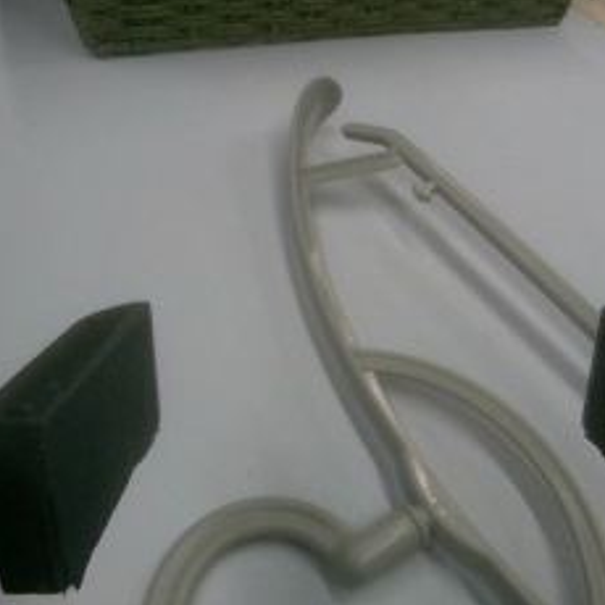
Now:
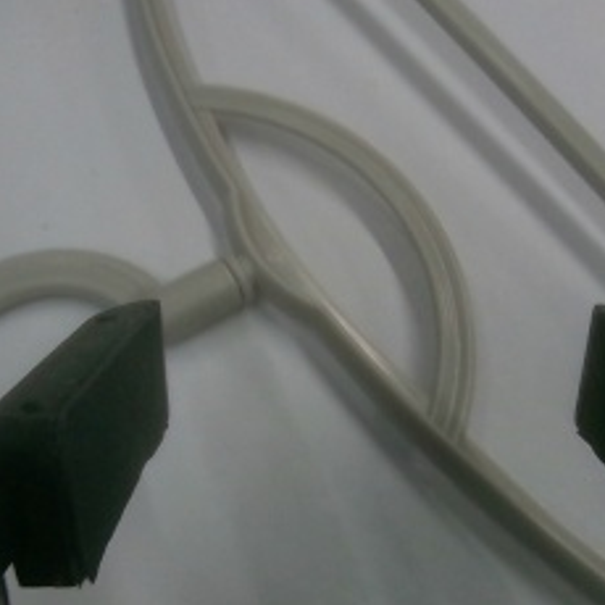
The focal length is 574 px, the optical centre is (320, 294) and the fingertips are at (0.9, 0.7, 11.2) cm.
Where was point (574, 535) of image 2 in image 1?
out of view
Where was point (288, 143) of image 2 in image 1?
[435, 397]
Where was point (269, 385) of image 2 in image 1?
out of view
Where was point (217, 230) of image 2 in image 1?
[388, 479]
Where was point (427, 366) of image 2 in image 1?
[575, 604]
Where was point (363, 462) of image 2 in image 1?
out of view
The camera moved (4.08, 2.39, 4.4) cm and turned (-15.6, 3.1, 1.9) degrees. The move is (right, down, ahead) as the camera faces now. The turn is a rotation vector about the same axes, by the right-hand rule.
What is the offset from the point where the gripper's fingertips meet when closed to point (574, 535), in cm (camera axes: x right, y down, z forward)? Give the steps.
Same point in image 1: out of view, so can't triangulate
Depth ~ 13.2 cm
Right of the camera = (x - centre x) * depth / focal length = (574 - 320) * 13.2 / 574 = 5.8 cm
Down from the camera = (y - centre y) * depth / focal length = (535 - 294) * 13.2 / 574 = 5.5 cm
Offset = (right, down, depth) - fingertips = (5.8, 5.5, 13.2) - (0.9, 0.7, 11.2) = (4.9, 4.8, 2.0) cm
Between the fingers? no
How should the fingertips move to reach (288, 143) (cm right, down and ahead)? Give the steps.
Same point in image 1: (435, 397)
Lens distortion: small
Corrected for the turn = (435, 397) rotated by (15.6, -3.1, -1.9) degrees = (403, 236)
Disparity in x = 403 - 288 = 115 px
Pixels from centre = 403 - 320 = 83 px
Depth = (focal length * move right - pixels from centre * move ahead) / disparity = (574 * 4.08 - 83 * 4.4) / 115 = (2341.92 - 365.2) / 115 = 1976.72 / 115 = 17.2 cm
Right of the camera = (x - centre x) * depth / focal length = (288 - 320) * 17.2 / 574 = -1.0 cm
Down from the camera = (y - centre y) * depth / focal length = (143 - 294) * 17.2 / 574 = -4.5 cm
Offset = (right, down, depth) - fingertips = (-1.0, -4.5, 17.2) - (0.9, 0.7, 11.2) = (-1.9, -5.2, 6.0) cm
Between the fingers? no
